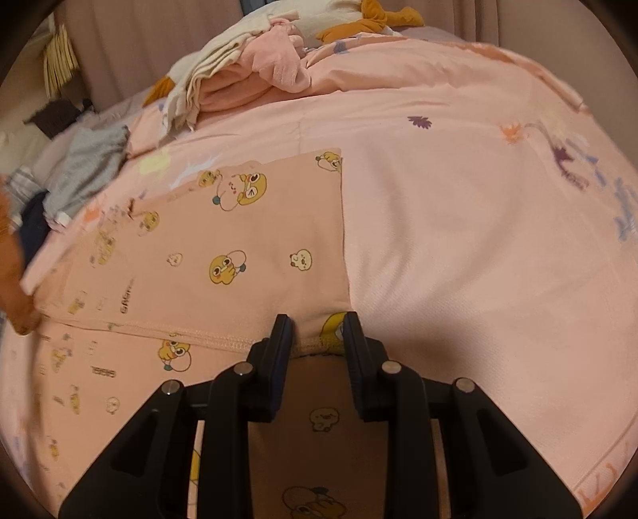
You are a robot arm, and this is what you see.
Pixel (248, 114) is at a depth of 0.272 metres.
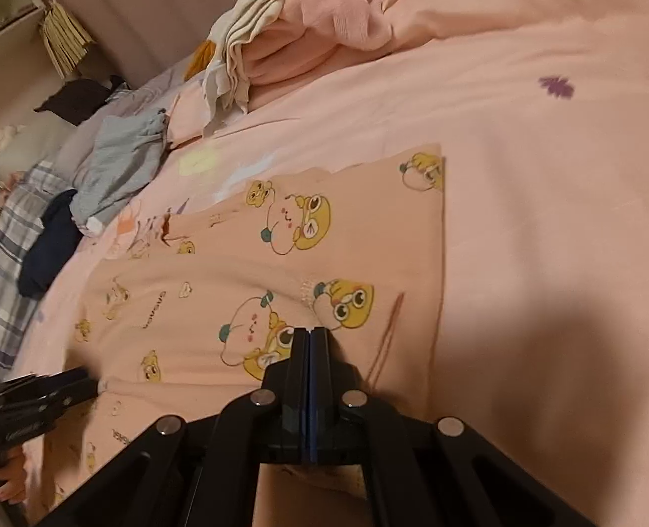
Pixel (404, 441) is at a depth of 0.061 metres.
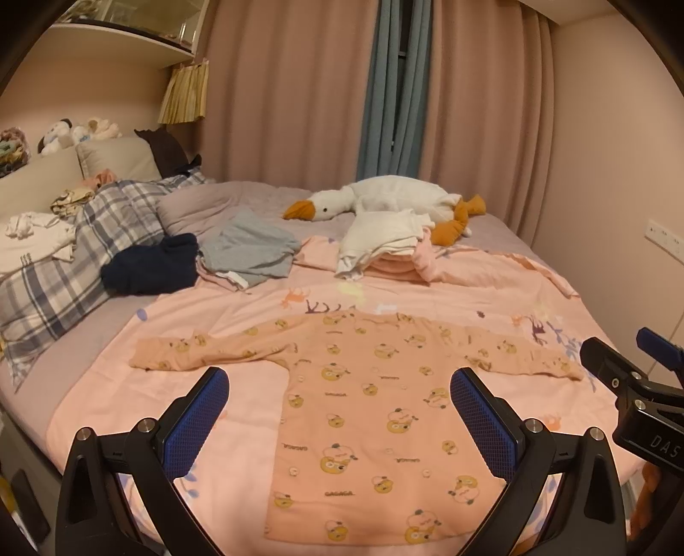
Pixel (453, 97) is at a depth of 1.096 metres.
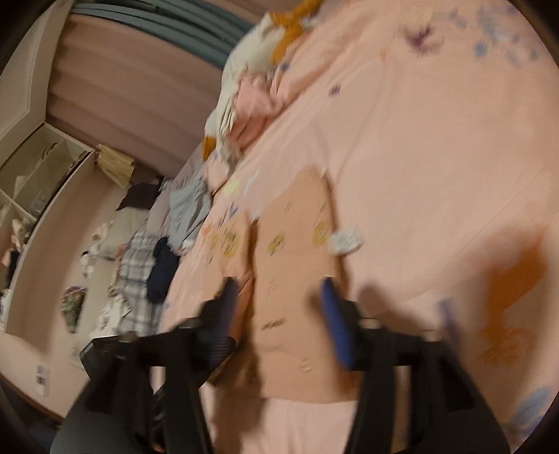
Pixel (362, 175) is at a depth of 0.190 metres.
